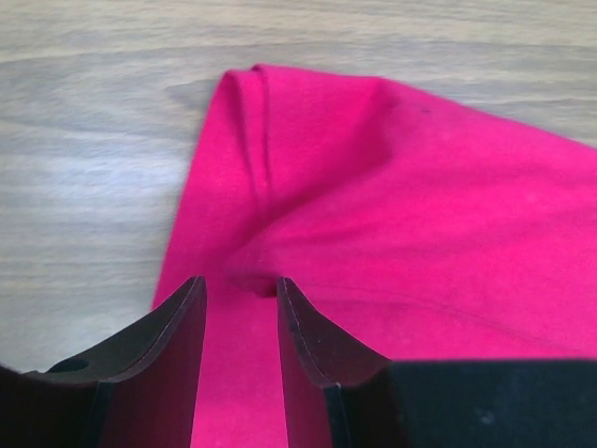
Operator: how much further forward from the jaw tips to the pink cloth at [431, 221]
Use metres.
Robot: About 0.035 m
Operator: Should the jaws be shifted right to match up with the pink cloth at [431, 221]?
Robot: Yes
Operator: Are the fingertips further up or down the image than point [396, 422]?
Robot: Up
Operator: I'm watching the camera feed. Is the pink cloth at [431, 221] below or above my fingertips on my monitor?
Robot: Above
